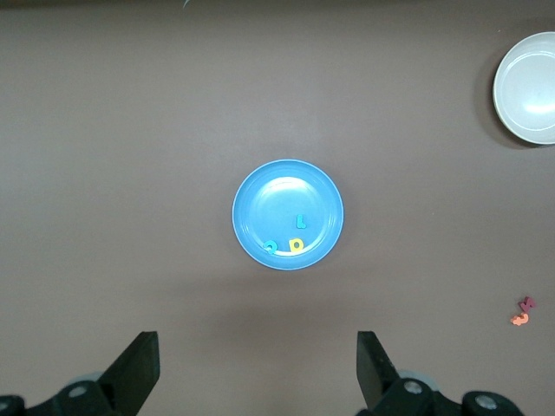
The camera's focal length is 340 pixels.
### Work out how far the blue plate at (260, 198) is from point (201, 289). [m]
0.198

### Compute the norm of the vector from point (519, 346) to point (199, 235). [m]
0.648

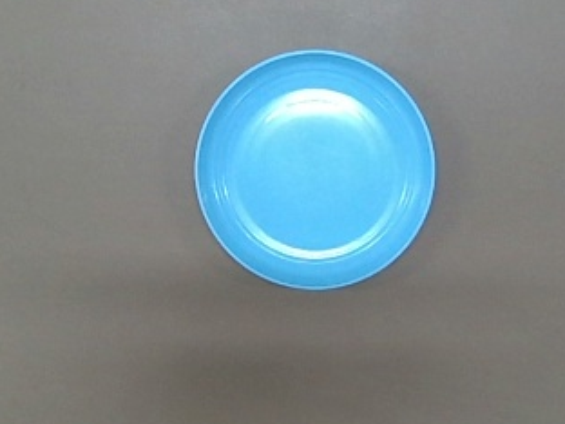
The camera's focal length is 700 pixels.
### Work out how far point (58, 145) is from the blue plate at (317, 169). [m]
0.221

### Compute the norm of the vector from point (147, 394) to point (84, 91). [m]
0.269

